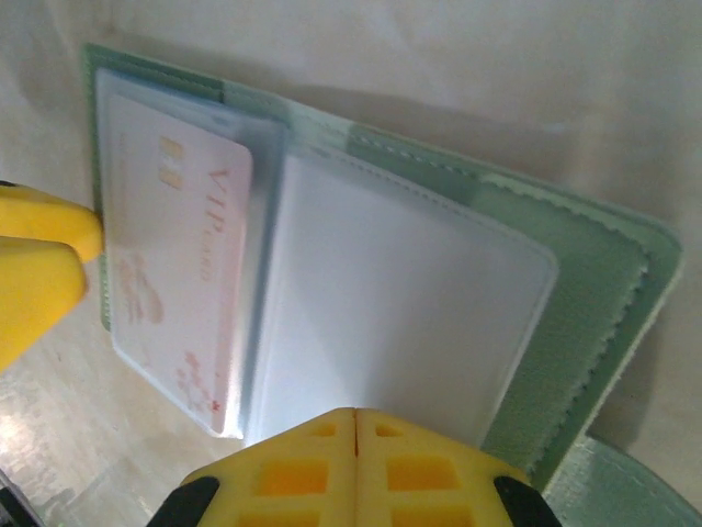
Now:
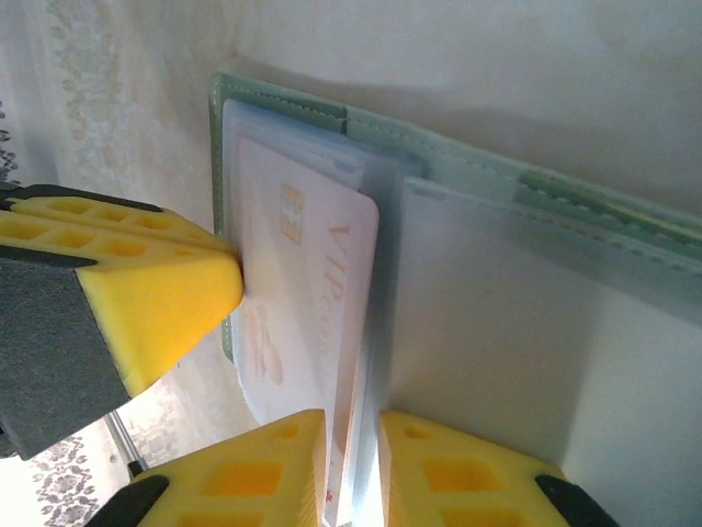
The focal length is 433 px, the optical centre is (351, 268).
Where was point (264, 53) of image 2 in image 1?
[143, 33]
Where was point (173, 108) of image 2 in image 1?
[43, 85]
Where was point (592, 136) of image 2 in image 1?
[398, 101]
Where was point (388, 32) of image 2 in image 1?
[254, 20]
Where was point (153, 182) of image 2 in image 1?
[20, 165]
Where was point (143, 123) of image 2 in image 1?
[4, 101]
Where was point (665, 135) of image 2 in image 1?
[438, 98]
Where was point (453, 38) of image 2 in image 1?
[303, 28]
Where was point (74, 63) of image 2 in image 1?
out of view
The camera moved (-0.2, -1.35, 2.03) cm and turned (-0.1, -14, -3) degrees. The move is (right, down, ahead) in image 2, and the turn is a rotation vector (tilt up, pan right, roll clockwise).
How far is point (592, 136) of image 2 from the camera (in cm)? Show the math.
In image 1: (398, 101)
Lens distortion: small
Corrected for the turn = (398, 101) rotated by (0.1, 14, 3) degrees = (520, 95)
Shift in x = 520 - 592 = -72 px
Pixels from centre = 520 - 351 = 169 px
Depth = (focal length * move right - pixels from centre * move ahead) / shift = (433 * (-0.2) - 169 * 2.03) / (-72) = (-86.6 - 343.07) / (-72) = -429.67 / (-72) = 6.0 cm
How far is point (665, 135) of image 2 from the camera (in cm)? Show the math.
In image 1: (438, 98)
Lens distortion: small
Corrected for the turn = (438, 98) rotated by (0.1, 14, 3) degrees = (566, 90)
Shift in x = 566 - 665 = -99 px
Pixels from centre = 566 - 351 = 215 px
Depth = (focal length * move right - pixels from centre * move ahead) / shift = (433 * (-0.2) - 215 * 2.03) / (-99) = (-86.6 - 436.45) / (-99) = -523.05 / (-99) = 5.3 cm
